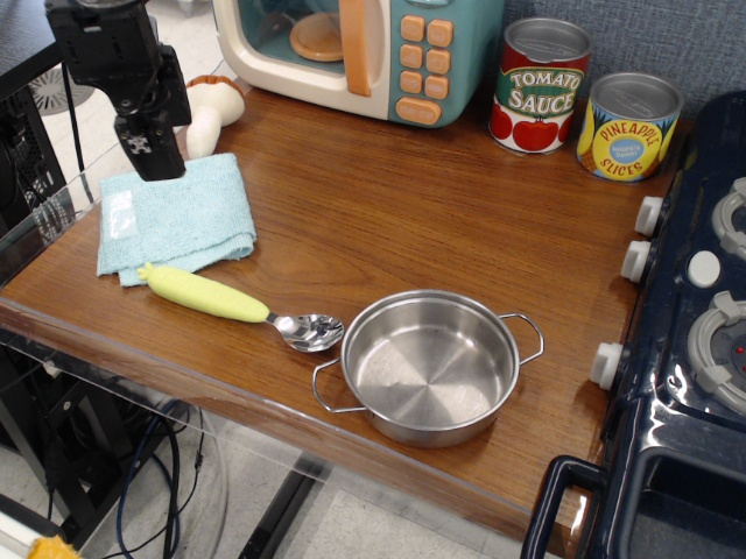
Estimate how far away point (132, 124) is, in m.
0.39
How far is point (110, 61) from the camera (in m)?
0.40
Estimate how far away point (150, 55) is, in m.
0.41
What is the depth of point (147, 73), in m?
0.41
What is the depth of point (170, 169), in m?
0.44
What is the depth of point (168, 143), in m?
0.41
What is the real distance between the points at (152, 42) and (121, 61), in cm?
2.4
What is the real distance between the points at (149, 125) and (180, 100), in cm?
7.6
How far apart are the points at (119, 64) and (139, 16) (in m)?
0.03
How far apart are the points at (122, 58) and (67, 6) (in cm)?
3.8
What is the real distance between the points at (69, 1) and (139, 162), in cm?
9.4
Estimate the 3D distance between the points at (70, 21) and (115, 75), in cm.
3.7
